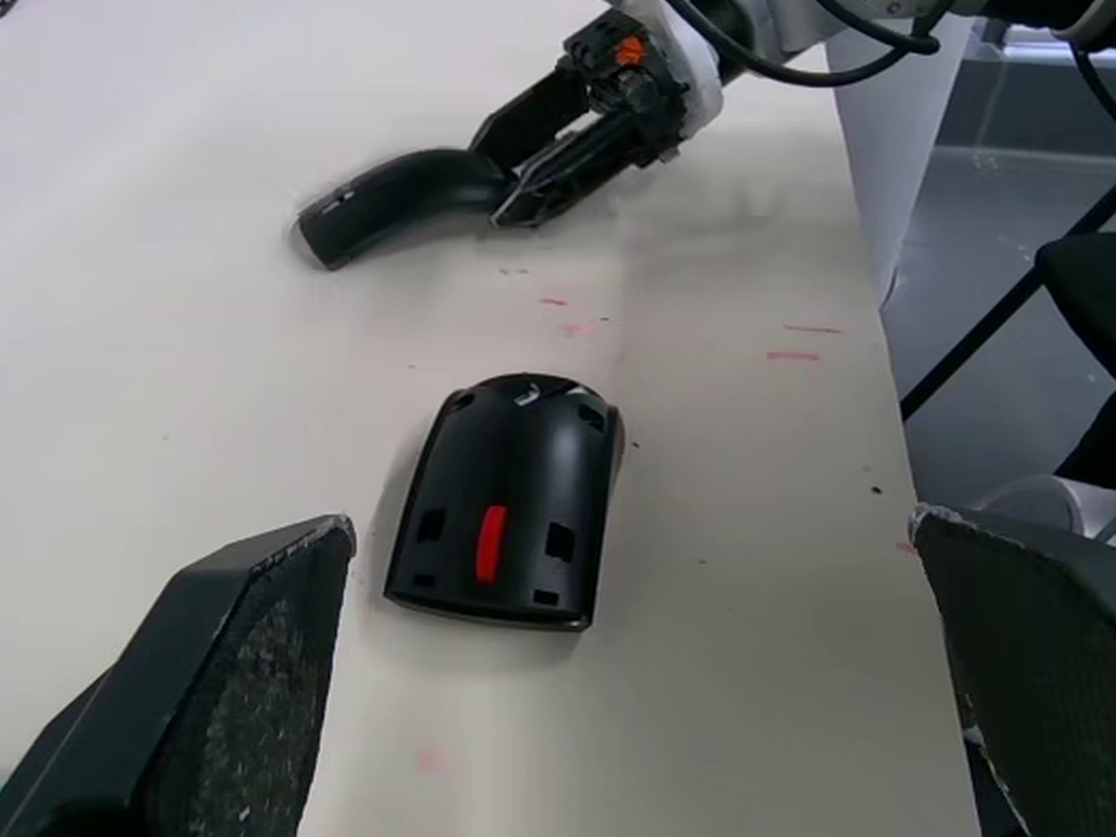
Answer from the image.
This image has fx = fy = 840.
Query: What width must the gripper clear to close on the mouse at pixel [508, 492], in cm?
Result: 6.0 cm
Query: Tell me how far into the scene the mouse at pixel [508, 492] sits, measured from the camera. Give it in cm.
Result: 24.0 cm
